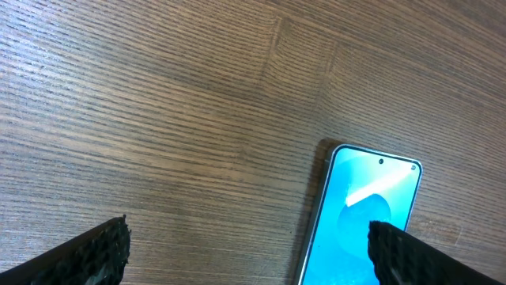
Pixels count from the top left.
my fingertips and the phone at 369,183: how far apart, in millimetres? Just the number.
97
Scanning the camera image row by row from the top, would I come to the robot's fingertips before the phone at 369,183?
no
